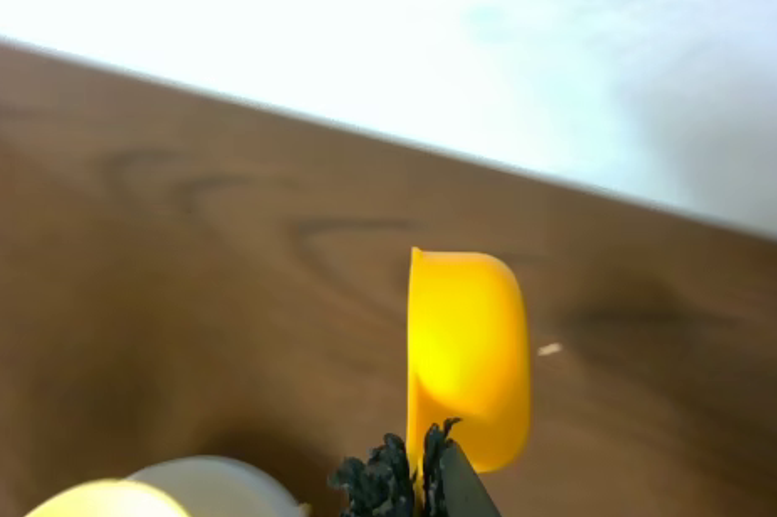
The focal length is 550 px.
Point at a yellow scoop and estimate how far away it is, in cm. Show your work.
Position in the image: (467, 355)
Edge pixels: (407, 360), (526, 361)
Apparent size = sqrt((526 - 407)^2 + (361 - 360)^2) = 119 px
Physical size: about 2.9 cm
Depth = focal length * physical size / apparent size = 550 * 2.9 / 119 = 13.4 cm
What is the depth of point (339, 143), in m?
0.44
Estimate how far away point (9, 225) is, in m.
0.46
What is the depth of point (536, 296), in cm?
34.6
